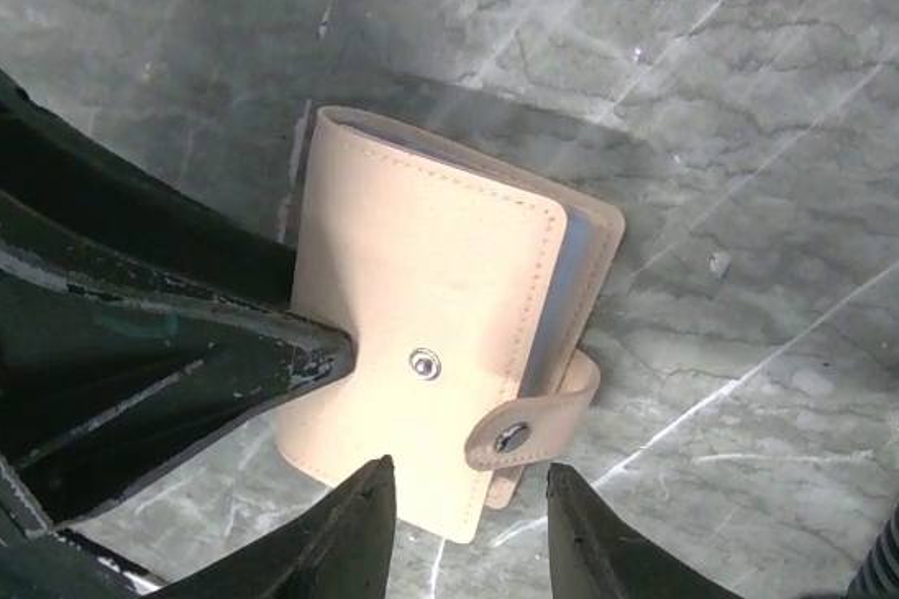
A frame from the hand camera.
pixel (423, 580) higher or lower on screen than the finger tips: lower
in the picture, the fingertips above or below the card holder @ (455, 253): below
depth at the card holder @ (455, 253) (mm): 166
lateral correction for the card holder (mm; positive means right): -4
